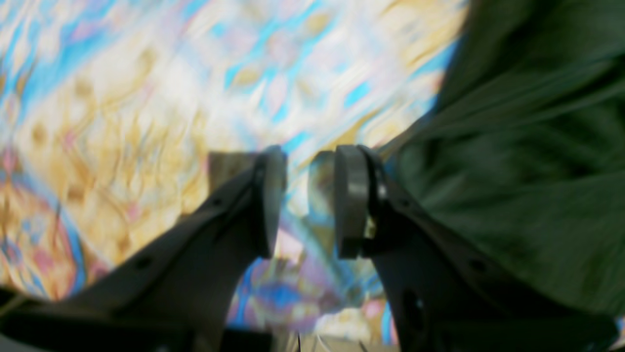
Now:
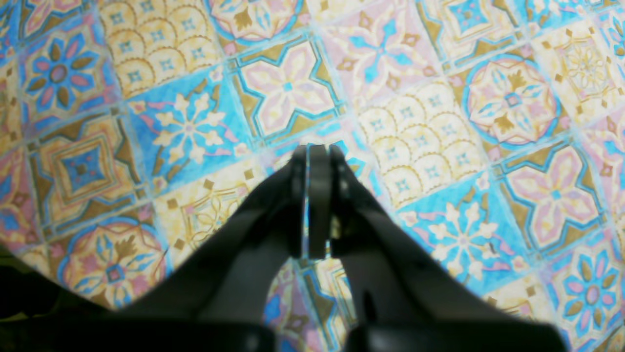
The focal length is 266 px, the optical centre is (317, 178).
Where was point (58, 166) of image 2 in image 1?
out of view
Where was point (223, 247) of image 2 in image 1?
on the gripper
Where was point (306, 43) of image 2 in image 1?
out of view
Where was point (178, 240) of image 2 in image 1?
[73, 186]
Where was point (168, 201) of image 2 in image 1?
[27, 127]
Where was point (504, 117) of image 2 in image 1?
out of view
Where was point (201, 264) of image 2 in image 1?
on the gripper
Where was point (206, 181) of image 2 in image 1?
[78, 77]
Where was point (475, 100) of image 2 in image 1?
out of view
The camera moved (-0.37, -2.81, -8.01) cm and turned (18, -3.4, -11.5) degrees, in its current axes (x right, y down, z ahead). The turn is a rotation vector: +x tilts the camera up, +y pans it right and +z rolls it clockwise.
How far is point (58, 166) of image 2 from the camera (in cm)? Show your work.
Match in image 1: out of view, so can't triangulate
Depth: about 21.7 cm
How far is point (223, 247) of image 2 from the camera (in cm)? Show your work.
Match in image 1: it moves with the camera, so can't triangulate
Depth: about 6.5 cm
